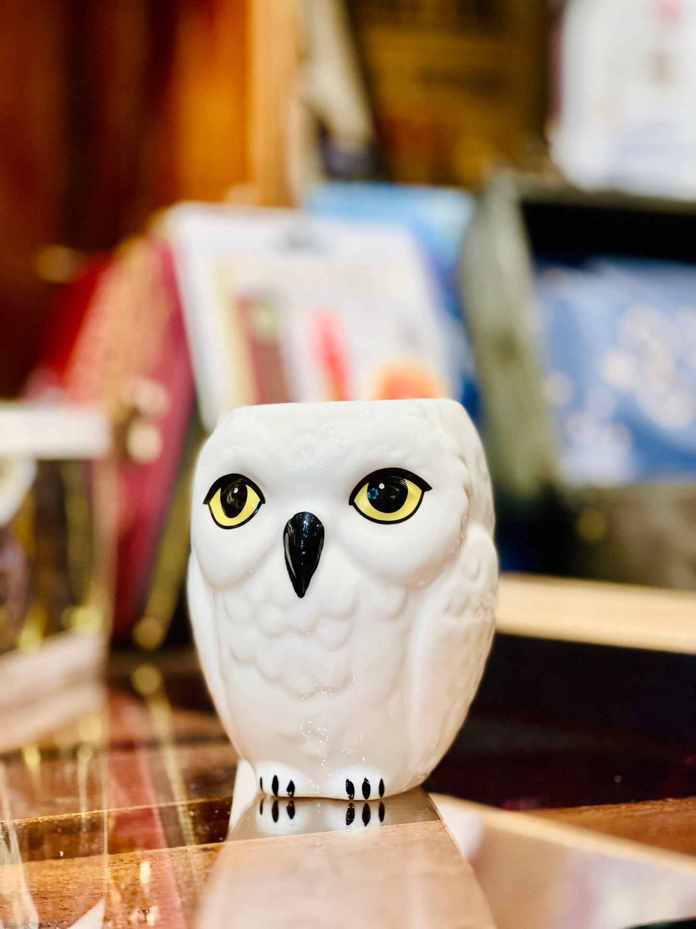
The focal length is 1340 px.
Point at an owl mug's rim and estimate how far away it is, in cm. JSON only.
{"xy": [352, 404], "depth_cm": 36.9}
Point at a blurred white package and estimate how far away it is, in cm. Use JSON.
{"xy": [305, 309], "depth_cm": 63.4}
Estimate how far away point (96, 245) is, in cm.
76.4
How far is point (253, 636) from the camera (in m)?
0.37
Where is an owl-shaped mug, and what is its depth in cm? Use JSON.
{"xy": [341, 589], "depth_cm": 36.2}
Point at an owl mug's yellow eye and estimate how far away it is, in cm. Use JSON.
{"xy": [389, 495], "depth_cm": 36.5}
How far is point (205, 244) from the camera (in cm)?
62.4
